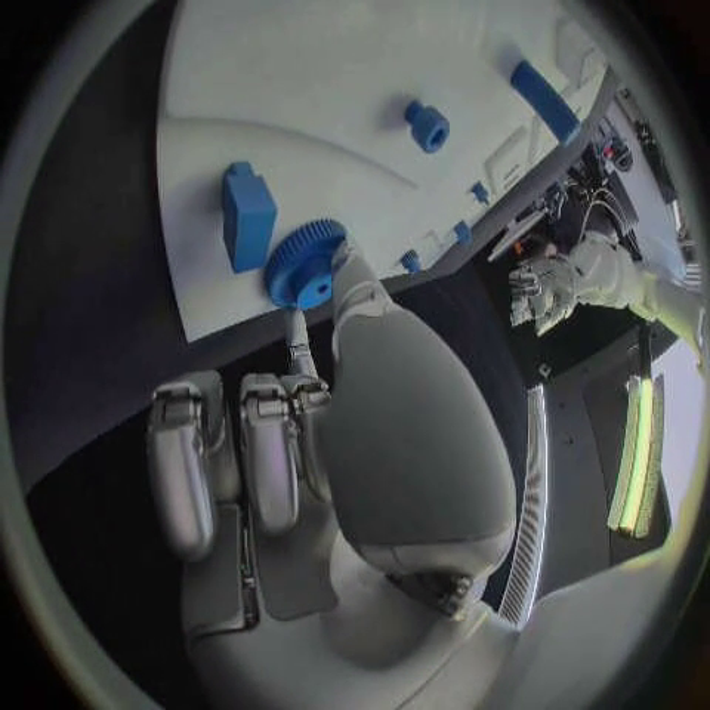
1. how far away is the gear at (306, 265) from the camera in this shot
Approximately 10.2 cm
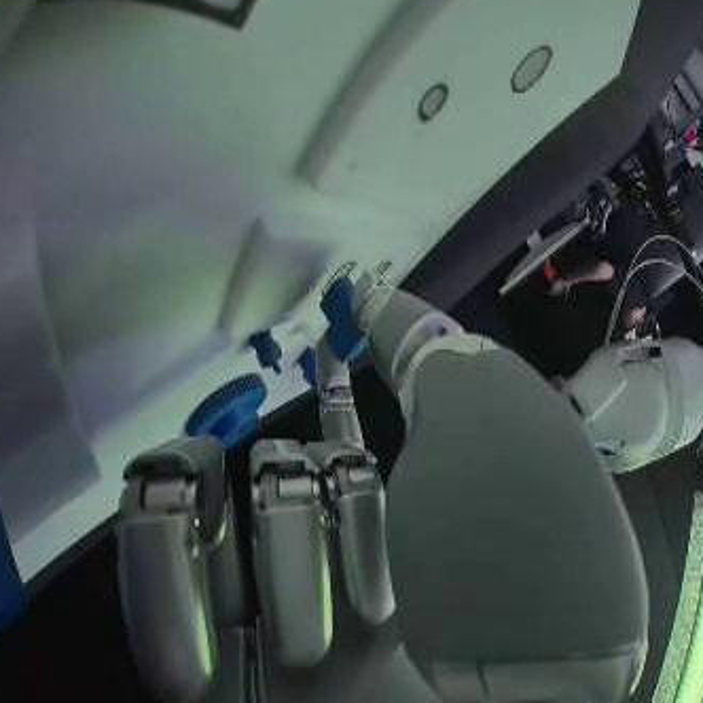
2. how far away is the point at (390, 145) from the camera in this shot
Approximately 9.0 cm
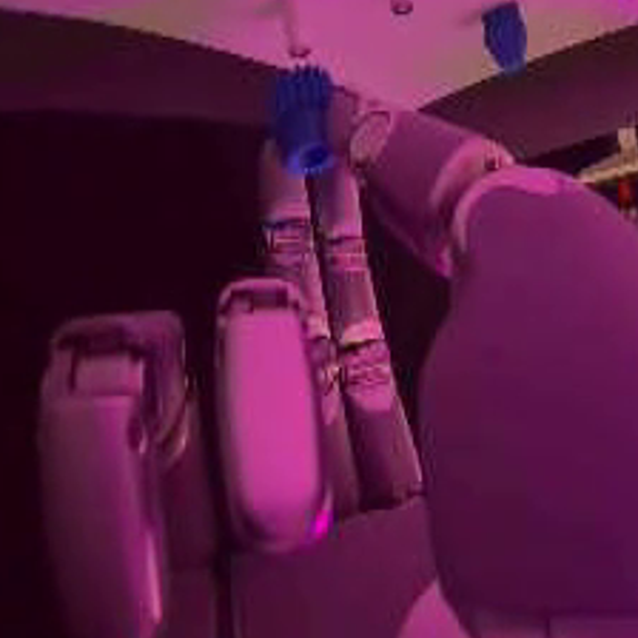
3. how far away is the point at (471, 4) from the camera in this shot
Approximately 13.5 cm
